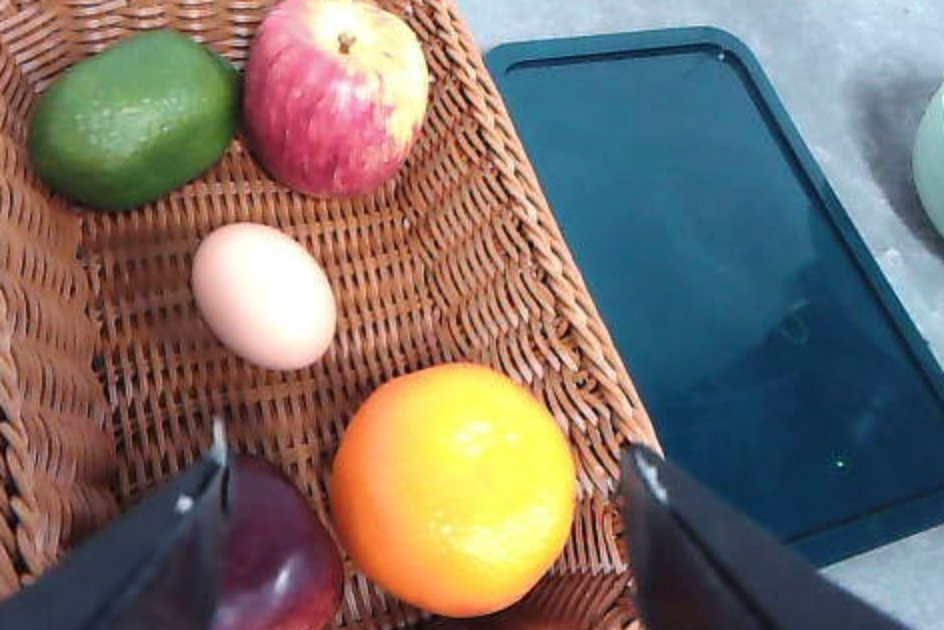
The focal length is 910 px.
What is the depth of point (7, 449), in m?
0.25
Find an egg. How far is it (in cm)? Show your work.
Location: (265, 299)
Edges: (228, 224), (299, 367)
Apparent span = sqrt((299 - 228)**2 + (367 - 224)**2) = 160 px
Actual span ~ 5.7 cm
Distance = focal length * actual span / apparent span = 910 * 5.7 / 160 = 32.4 cm
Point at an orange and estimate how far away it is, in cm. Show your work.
Location: (453, 487)
Edges: (366, 402), (539, 575)
Apparent span = sqrt((539 - 366)**2 + (575 - 402)**2) = 245 px
Actual span ~ 7.5 cm
Distance = focal length * actual span / apparent span = 910 * 7.5 / 245 = 27.9 cm
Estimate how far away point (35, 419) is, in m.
0.26
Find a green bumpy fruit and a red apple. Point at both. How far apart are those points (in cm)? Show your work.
Green bumpy fruit: at (137, 119), depth ~ 31.6 cm
Red apple: at (337, 69), depth ~ 32.4 cm
Offset in the image plane ~ 7.1 cm
Depth offset = 32.4 - 31.6 = 0.8 cm
Total distance = sqrt(offset in the image plane**2 + depth offset**2) = sqrt(7.1**2 + 0.8**2) = 7.1 cm
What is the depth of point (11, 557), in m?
0.23
